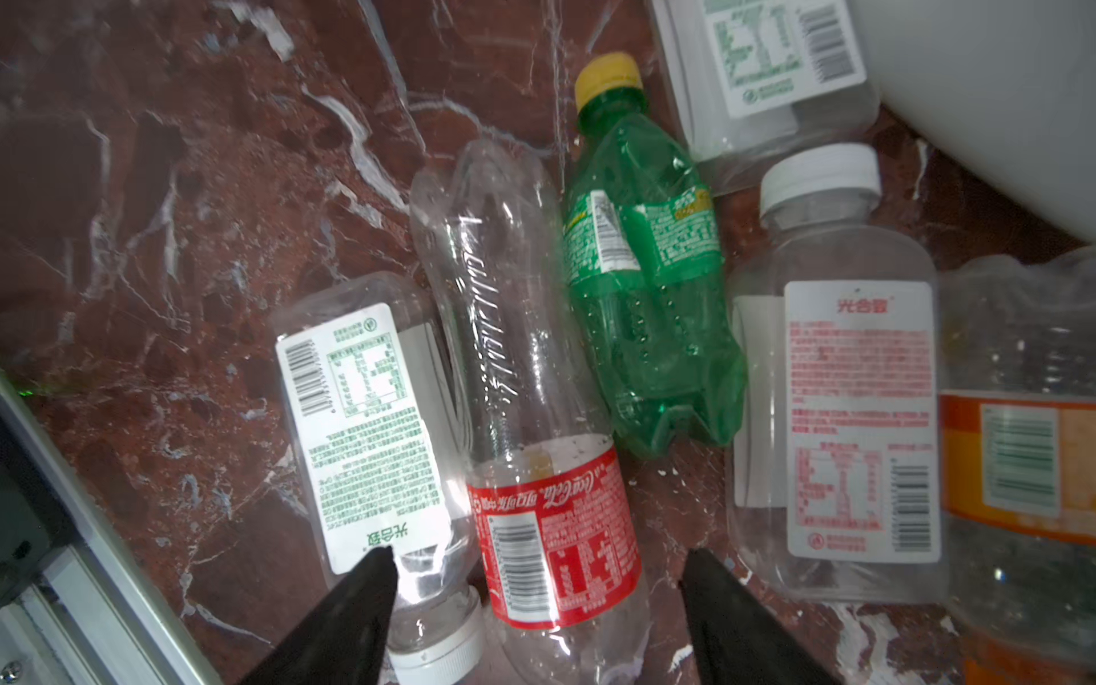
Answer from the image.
Question: Estimate the actual length of the bottle seen at (645, 258). A rough figure will do.
Answer: approx. 6 inches

